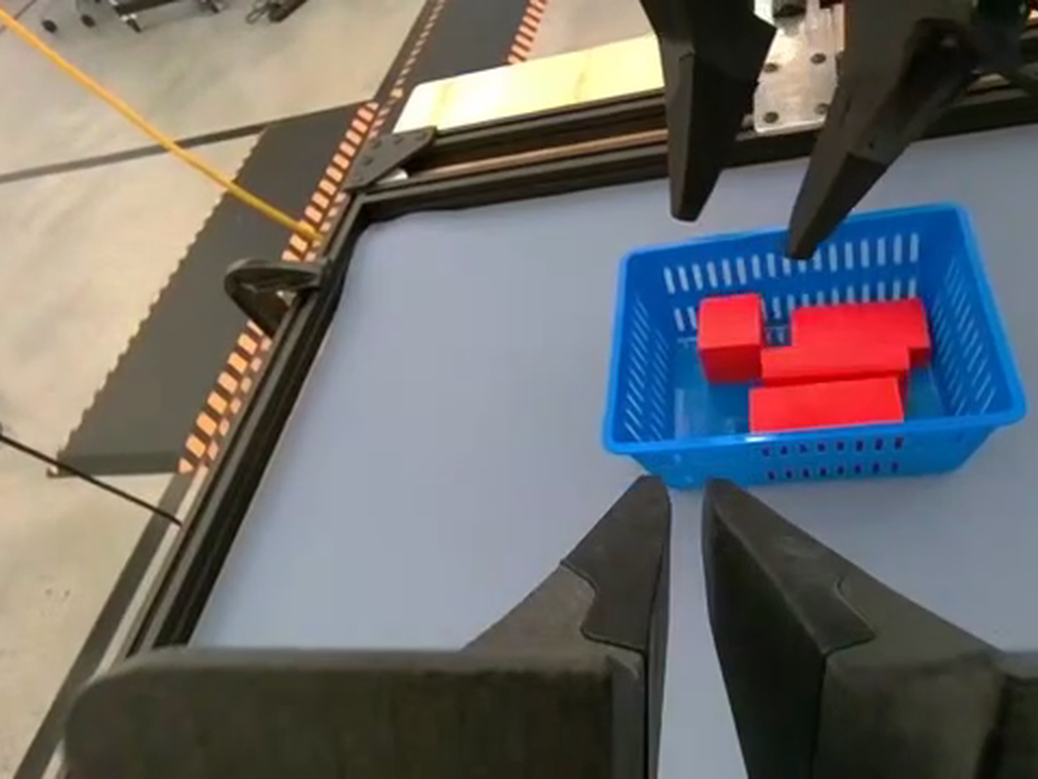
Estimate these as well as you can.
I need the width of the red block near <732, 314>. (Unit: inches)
1.1 inches wide.

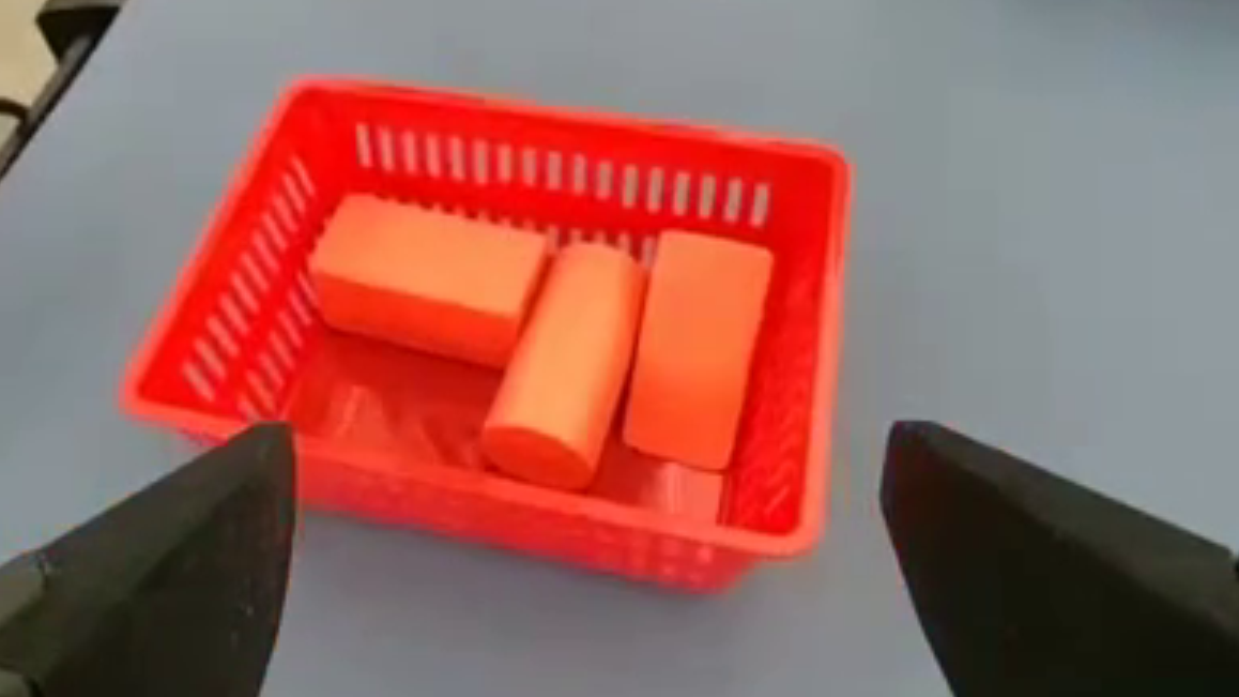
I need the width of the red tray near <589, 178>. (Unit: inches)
5.8 inches wide.

